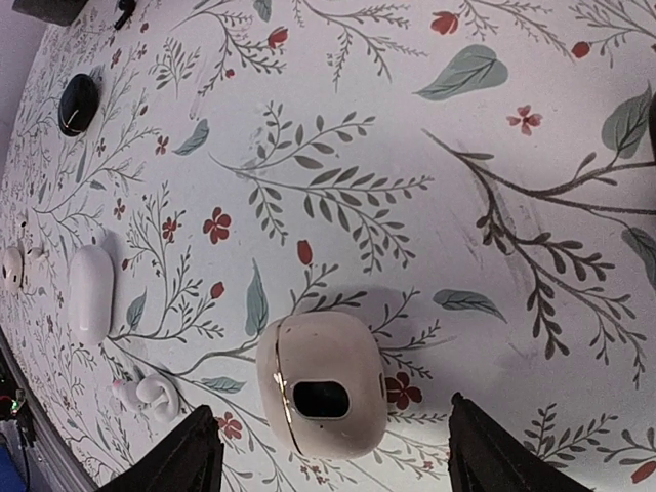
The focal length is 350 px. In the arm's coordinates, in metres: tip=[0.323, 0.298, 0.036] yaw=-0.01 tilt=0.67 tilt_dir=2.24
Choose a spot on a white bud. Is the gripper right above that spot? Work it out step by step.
White bud: pixel (149, 395)
Spot straight below the gripper: (342, 415)
Error right in the image ~ -0.119 m
Error up in the image ~ -0.022 m (measured parallel to the ground, though from here the point appears above the landing spot)
Image right, in the arm's axes = (cos(yaw), sin(yaw)) = (cos(-0.01), sin(-0.01)) = (1.000, -0.010)
Image up, in the arm's axes = (-sin(yaw), cos(yaw)) = (0.010, 1.000)
Move = error right * image right + error up * image up = -0.119 * (1.000, -0.010) + (-0.022) * (0.010, 1.000) = (-0.119, -0.021) m
Target = tip + move = (0.323, 0.298) + (-0.119, -0.021) = (0.204, 0.277) m
Length of the move = sqrt((-0.119)**2 + (-0.021)**2) = 0.121 m
Lined up (within 0.02 m)? 0.121 >= 0.02, so no
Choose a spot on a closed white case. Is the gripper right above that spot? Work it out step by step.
Closed white case: pixel (90, 292)
Spot straight below the gripper: (342, 415)
Error right in the image ~ -0.166 m
Error up in the image ~ 0.031 m
Image right, in the arm's axes = (cos(yaw), sin(yaw)) = (cos(-0.01), sin(-0.01)) = (1.000, -0.010)
Image up, in the arm's axes = (-sin(yaw), cos(yaw)) = (0.010, 1.000)
Move = error right * image right + error up * image up = -0.166 * (1.000, -0.010) + 0.031 * (0.010, 1.000) = (-0.166, 0.033) m
Target = tip + move = (0.323, 0.298) + (-0.166, 0.033) = (0.157, 0.331) m
Length of the move = sqrt((-0.166)**2 + 0.033**2) = 0.169 m
Lined up (within 0.02 m)? 0.169 >= 0.02, so no
